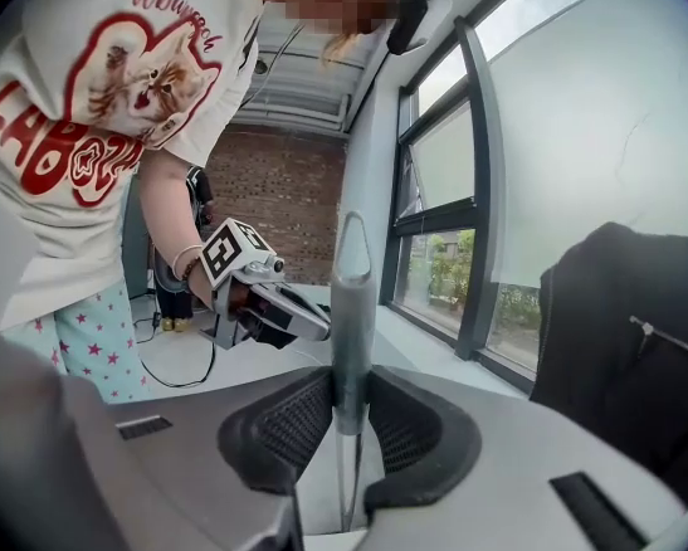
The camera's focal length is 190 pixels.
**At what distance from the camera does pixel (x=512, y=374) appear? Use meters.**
0.52

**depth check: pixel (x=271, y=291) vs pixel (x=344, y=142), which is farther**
pixel (x=344, y=142)

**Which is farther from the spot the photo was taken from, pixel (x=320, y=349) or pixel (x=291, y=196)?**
pixel (x=291, y=196)

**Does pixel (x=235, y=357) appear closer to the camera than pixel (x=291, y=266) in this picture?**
Yes

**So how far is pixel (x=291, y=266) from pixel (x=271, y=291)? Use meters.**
2.45

